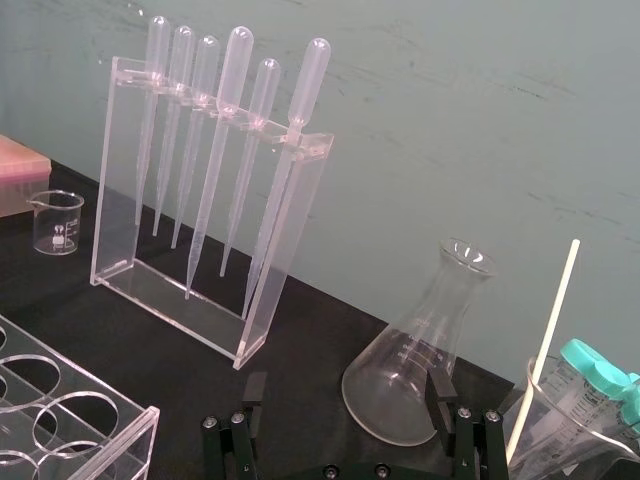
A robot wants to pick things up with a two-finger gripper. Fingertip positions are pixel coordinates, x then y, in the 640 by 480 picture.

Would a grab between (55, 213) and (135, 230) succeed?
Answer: No

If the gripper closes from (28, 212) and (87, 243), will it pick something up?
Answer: Yes

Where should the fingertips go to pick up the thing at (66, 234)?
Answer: [[13, 225], [94, 228]]

